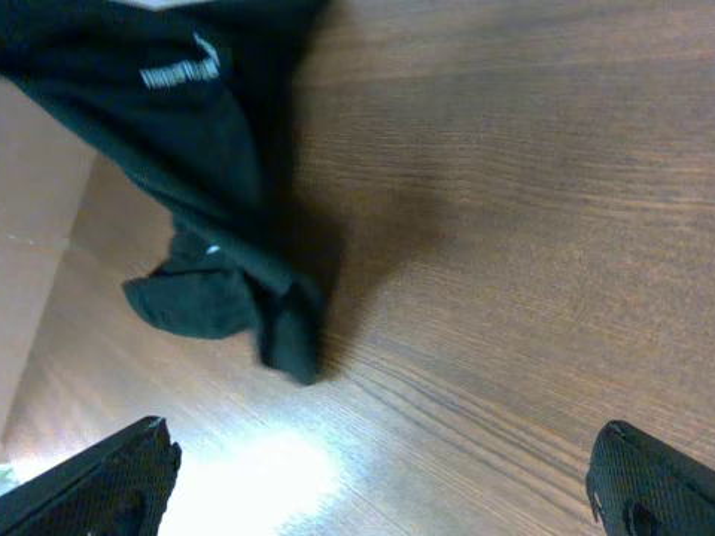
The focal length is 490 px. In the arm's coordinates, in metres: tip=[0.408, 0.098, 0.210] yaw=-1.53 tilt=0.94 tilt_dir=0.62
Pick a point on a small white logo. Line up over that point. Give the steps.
Small white logo: at (160, 76)
Spot straight below the gripper: (626, 432)
Error right in the image ~ -0.236 m
Error up in the image ~ 0.238 m
Image right, in the arm's axes = (cos(yaw), sin(yaw)) = (cos(-1.53), sin(-1.53)) = (0.041, -0.999)
Image up, in the arm's axes = (-sin(yaw), cos(yaw)) = (0.999, 0.041)
Move = error right * image right + error up * image up = -0.236 * (0.041, -0.999) + 0.238 * (0.999, 0.041) = (0.228, 0.246) m
Target = tip + move = (0.408, 0.098) + (0.228, 0.246) = (0.636, 0.344) m
Distance to move = sqrt(0.228**2 + 0.246**2) = 0.335 m
Lined up before the move (within 0.02 m)? 0.335 >= 0.02, so no
